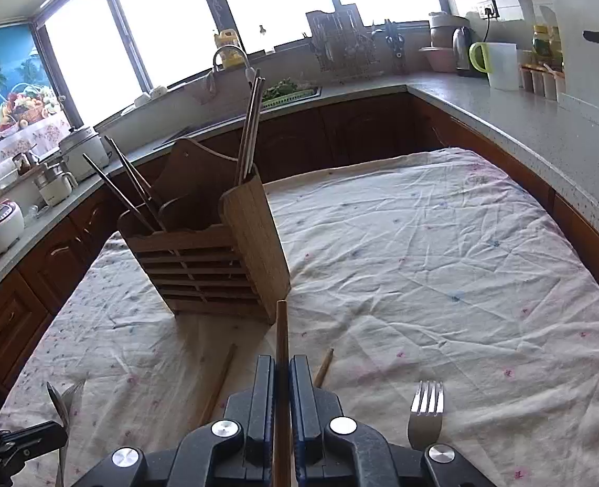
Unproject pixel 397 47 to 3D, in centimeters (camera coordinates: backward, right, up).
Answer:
(-132.4, 48.7, 96.9)

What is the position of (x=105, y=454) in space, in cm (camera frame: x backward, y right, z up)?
(-21.3, -18.0, -19.2)

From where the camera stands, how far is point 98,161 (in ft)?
5.36

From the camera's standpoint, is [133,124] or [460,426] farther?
[133,124]

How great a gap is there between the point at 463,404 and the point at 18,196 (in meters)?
2.05

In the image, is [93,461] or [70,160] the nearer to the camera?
[93,461]

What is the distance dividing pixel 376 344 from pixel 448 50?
1476mm

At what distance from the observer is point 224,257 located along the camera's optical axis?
0.28 m

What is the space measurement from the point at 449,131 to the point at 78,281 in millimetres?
1452

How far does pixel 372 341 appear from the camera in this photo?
266 millimetres

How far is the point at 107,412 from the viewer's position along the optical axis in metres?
0.25

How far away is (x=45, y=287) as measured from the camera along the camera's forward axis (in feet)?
3.13

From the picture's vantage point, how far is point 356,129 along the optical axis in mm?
1241

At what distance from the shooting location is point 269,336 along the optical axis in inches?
11.94

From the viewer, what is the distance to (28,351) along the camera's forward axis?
0.80 metres

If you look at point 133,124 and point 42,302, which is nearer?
point 42,302

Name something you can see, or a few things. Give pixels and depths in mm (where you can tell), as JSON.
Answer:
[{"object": "long wooden chopstick", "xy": [282, 336]}, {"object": "fork", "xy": [426, 414], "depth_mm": 183}, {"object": "wooden utensil holder", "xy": [214, 257], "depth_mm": 283}]

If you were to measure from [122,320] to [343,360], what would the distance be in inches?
12.11
